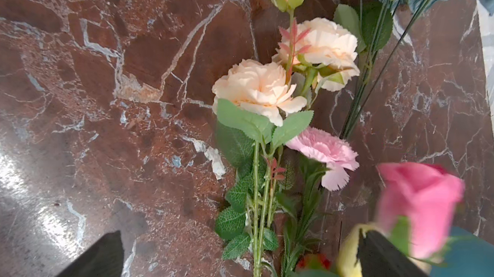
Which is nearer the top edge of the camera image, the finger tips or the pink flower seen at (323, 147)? The pink flower seen at (323, 147).
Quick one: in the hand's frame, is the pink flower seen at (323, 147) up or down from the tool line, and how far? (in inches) 1.9 inches down.
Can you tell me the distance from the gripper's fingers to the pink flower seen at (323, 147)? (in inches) 6.0 inches.
